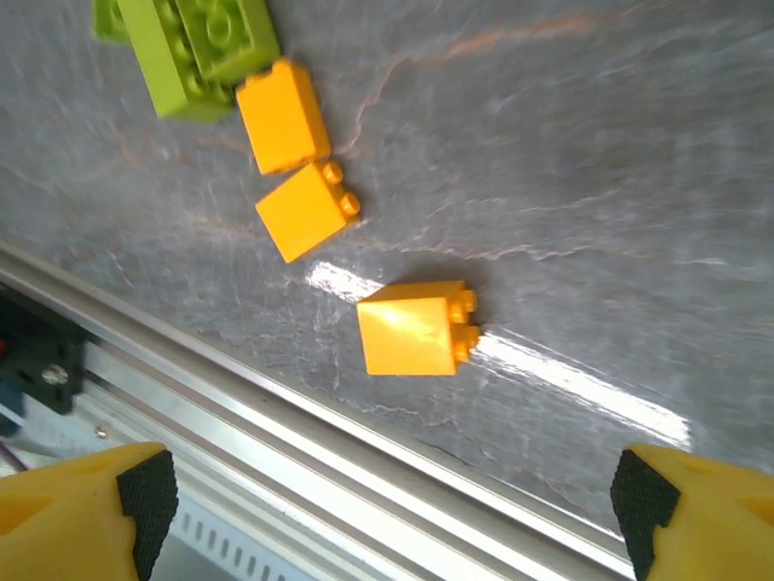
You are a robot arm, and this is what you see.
Are the gripper fingertips closer than 37 cm to the lime green brick at pixel <109, 21>?
Answer: yes
Does the small orange plastic brick at pixel <278, 102> lie left or right of the jaws? Answer in a sentence.
Answer: Pretty sure it's left.
Along the approach vector, what's the offset from the TCP to the small orange plastic brick at pixel <278, 102>? Tell me briefly.
Answer: 15.1 cm ahead.
